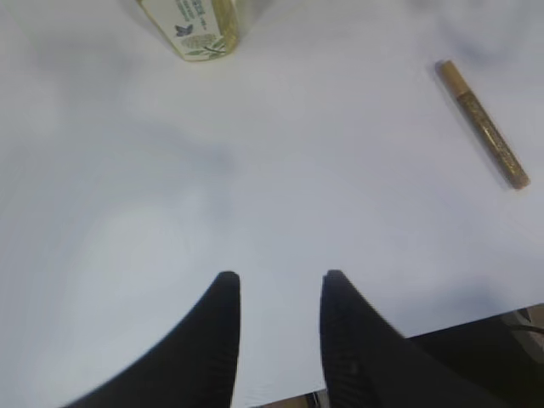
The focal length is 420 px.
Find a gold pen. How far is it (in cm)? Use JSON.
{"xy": [474, 112], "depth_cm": 36.5}
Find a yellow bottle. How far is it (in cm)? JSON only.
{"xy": [201, 27], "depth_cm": 31.9}
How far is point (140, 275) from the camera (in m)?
0.38
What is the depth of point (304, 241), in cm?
37.8
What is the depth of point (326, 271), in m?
0.38
